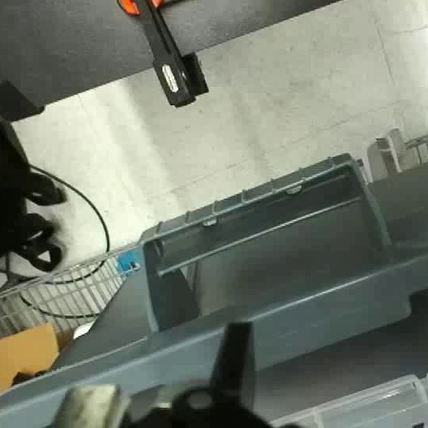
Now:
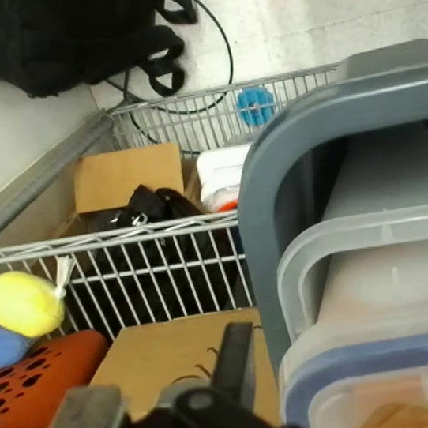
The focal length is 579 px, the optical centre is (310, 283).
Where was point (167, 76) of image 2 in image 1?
[45, 253]
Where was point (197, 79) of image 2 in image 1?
[76, 249]
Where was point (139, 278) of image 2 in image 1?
out of view
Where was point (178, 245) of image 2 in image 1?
out of view
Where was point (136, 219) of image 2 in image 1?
hidden
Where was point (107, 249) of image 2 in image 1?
out of view
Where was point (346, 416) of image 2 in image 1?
out of view
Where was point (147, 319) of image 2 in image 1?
out of view
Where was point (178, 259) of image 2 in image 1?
out of view
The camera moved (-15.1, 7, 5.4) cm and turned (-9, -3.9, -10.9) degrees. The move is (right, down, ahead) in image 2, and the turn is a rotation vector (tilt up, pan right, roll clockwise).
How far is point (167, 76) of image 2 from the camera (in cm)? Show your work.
Same point in image 1: (45, 253)
Lens distortion: small
Without the rotation = (45, 253) rotated by (9, 3.9, 10.9) degrees = (104, 117)
Shift in x = 104 - 167 = -63 px
Pixels from centre = 104 - 310 = -206 px
Depth = (focal length * move right - pixels from centre * move ahead) / shift = (579 * (-15.1) - (-206) * 5.4) / (-63) = (-8742.9 - (-1112.4)) / (-63) = -7630.5 / (-63) = 121.1 cm
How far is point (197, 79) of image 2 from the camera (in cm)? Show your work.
Same point in image 1: (76, 249)
Lens distortion: small
Without the rotation = (76, 249) rotated by (9, 3.9, 10.9) degrees = (134, 118)
Shift in x = 134 - 197 = -63 px
Pixels from centre = 134 - 310 = -176 px
Depth = (focal length * move right - pixels from centre * move ahead) / shift = (579 * (-15.1) - (-176) * 5.4) / (-63) = (-8742.9 - (-950.4)) / (-63) = -7792.5 / (-63) = 123.7 cm
